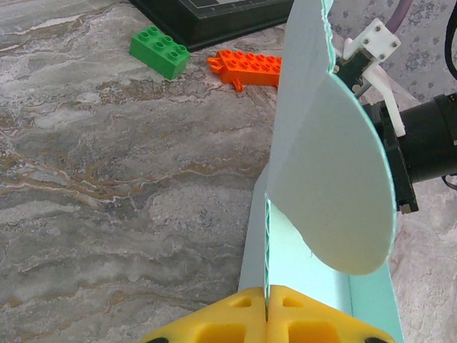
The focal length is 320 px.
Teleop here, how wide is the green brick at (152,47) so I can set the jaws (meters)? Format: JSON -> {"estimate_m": 0.037}
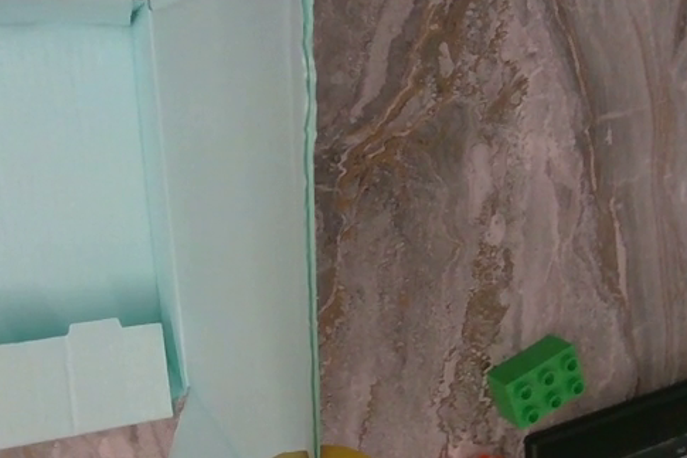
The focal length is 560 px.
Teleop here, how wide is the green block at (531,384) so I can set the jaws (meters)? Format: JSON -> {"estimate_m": 0.037}
